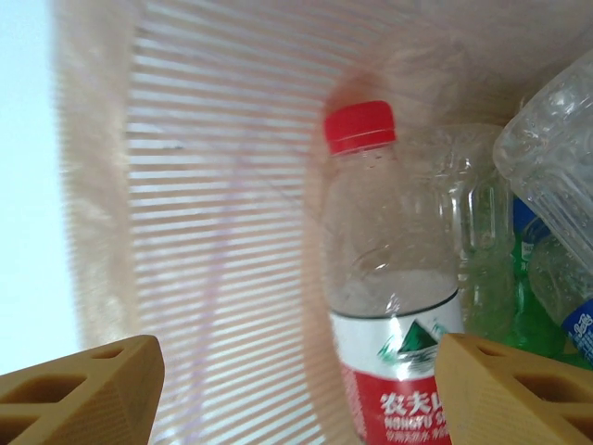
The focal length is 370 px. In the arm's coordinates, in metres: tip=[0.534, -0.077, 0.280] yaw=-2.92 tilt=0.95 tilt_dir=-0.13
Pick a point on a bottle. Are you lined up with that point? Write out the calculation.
Bottle: pixel (392, 334)
Spot straight below the gripper: (540, 255)
Error right in the picture ≈ -0.016 m
Error up in the picture ≈ -0.019 m
Picture right, in the arm's axes = (cos(yaw), sin(yaw)) = (cos(-2.92), sin(-2.92)) = (-0.976, -0.220)
Picture up, in the arm's axes = (-sin(yaw), cos(yaw)) = (0.220, -0.976)
Move = error right * picture right + error up * picture up = -0.016 * (-0.976, -0.220) + (-0.019) * (0.220, -0.976) = (0.011, 0.022) m
Goal = tip + move = (0.534, -0.077) + (0.011, 0.022) = (0.545, -0.055) m
Distance to move = sqrt(0.011^2 + 0.022^2) = 0.025 m
Lined up (within 0.02 m)? 0.025 >= 0.02, so no
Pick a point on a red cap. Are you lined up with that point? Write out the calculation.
Red cap: pixel (363, 125)
Spot straight below the gripper: (540, 255)
Error right in the picture ≈ -0.040 m
Error up in the picture ≈ 0.063 m
Picture right, in the arm's axes = (cos(yaw), sin(yaw)) = (cos(-2.92), sin(-2.92)) = (-0.976, -0.220)
Picture up, in the arm's axes = (-sin(yaw), cos(yaw)) = (0.220, -0.976)
Move = error right * picture right + error up * picture up = -0.040 * (-0.976, -0.220) + 0.063 * (0.220, -0.976) = (0.053, -0.053) m
Goal = tip + move = (0.534, -0.077) + (0.053, -0.053) = (0.587, -0.130) m
Distance to move = sqrt(0.053^2 + (-0.053)^2) = 0.075 m
Lined up (within 0.02 m)? 0.075 >= 0.02, so no
